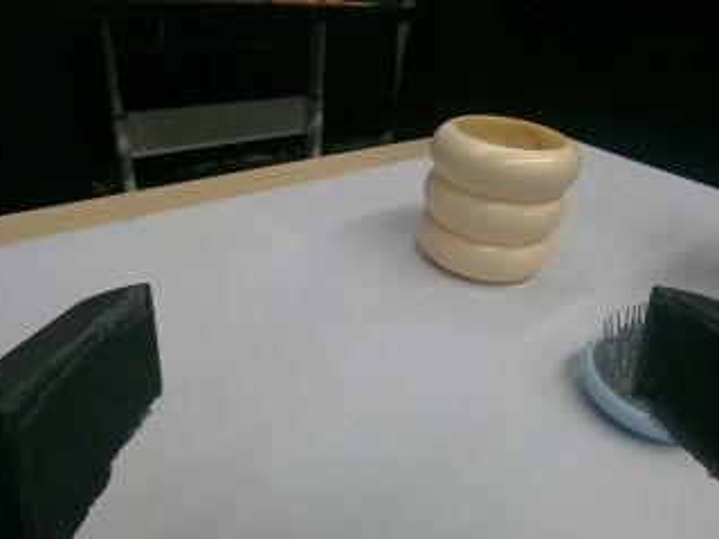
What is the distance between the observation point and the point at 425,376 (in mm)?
274

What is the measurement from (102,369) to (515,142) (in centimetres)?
35.7

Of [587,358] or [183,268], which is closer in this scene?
[587,358]

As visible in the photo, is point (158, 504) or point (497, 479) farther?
point (497, 479)

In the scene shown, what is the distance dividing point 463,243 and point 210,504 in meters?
0.227

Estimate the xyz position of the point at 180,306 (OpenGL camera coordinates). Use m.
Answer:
(-0.112, -0.023, -0.305)

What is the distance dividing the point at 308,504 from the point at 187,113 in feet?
5.439

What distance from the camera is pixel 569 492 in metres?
0.220

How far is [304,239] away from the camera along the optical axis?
1.271 feet

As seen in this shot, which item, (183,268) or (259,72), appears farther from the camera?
(259,72)

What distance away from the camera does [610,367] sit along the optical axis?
0.873ft

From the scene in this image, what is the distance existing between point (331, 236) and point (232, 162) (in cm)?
190.3

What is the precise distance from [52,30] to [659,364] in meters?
1.434

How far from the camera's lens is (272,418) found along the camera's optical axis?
0.239 metres

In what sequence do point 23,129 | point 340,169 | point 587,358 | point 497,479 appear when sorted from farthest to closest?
point 23,129, point 340,169, point 587,358, point 497,479

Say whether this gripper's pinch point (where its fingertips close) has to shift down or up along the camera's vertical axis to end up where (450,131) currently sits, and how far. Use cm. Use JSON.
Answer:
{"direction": "up", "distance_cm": 10.2}

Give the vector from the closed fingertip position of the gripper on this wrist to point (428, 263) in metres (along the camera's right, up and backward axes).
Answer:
(0.044, 0.012, -0.261)

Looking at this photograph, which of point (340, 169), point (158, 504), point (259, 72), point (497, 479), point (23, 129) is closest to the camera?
point (158, 504)

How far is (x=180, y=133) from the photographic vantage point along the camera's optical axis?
1659 millimetres

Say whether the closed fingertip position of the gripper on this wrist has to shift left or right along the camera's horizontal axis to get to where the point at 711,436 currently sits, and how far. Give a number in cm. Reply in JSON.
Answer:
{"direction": "right", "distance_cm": 4.6}

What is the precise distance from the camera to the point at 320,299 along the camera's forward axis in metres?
0.324

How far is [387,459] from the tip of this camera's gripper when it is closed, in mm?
138

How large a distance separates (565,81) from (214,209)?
53.18 inches

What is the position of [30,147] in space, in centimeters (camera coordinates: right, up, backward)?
(-85.7, 31.9, -124.8)

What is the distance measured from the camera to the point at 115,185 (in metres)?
1.666

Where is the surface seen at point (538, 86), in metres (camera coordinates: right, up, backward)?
(0.550, 0.564, -1.505)

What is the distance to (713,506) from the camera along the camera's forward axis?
0.730 ft
